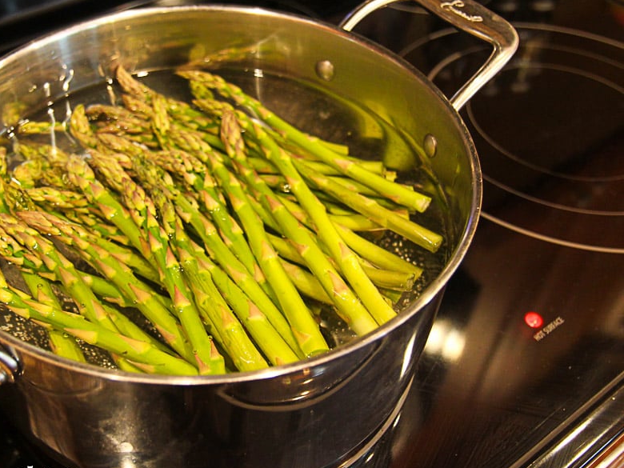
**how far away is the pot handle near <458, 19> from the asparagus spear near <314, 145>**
9.9cm

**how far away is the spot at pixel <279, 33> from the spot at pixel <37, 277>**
19.1cm

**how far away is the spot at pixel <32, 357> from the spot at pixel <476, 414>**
20.9cm

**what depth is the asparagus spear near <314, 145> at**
57.4cm

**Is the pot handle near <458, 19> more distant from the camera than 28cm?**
yep

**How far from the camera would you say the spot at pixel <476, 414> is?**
49.3cm

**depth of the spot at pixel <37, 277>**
52.3cm

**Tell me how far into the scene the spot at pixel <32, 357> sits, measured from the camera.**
41.5cm

